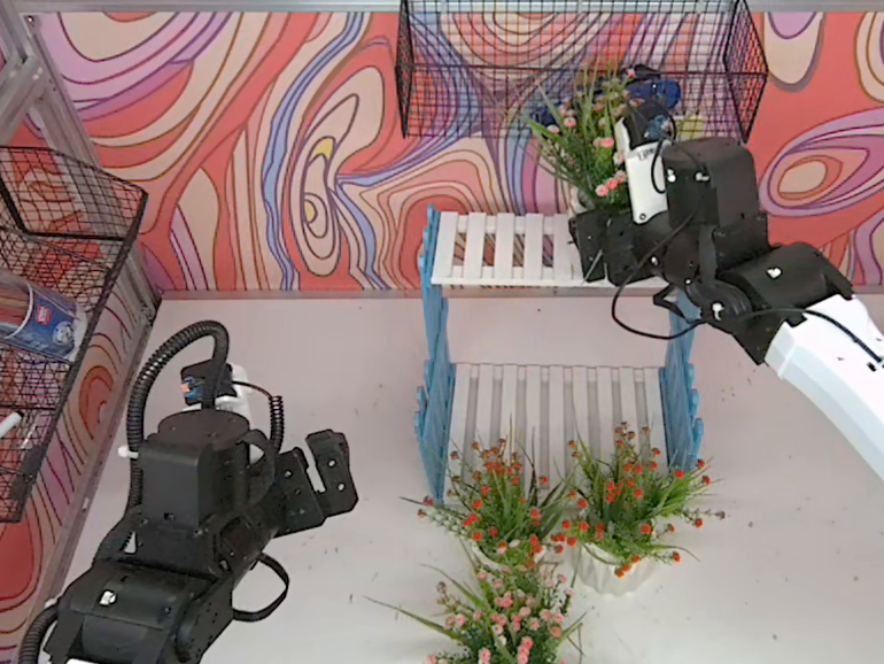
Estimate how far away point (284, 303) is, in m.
1.259
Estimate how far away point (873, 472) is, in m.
0.559
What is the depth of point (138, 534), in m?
0.525
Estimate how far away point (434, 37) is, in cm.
98.0
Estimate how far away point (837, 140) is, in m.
1.081
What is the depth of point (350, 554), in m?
0.963
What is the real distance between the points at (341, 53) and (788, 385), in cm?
67.8
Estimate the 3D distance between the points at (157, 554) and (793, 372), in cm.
43.6
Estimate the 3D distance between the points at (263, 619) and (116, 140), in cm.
74.3
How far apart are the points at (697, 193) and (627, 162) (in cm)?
12.6
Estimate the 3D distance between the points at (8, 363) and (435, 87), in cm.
56.6
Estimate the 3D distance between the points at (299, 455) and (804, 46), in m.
0.755
